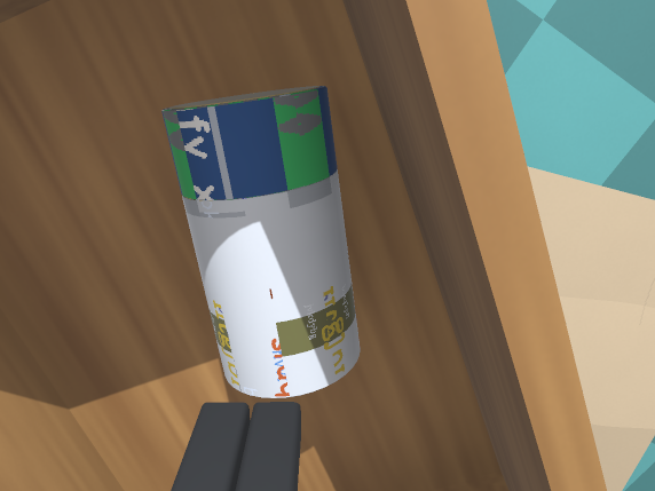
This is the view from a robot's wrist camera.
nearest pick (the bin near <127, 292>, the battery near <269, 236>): the battery
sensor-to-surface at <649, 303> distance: 5 in
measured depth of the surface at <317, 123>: 4 in
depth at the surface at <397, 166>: 5 in
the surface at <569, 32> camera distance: 5 in
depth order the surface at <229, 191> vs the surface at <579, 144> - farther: the surface at <579, 144>
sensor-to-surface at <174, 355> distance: 6 in
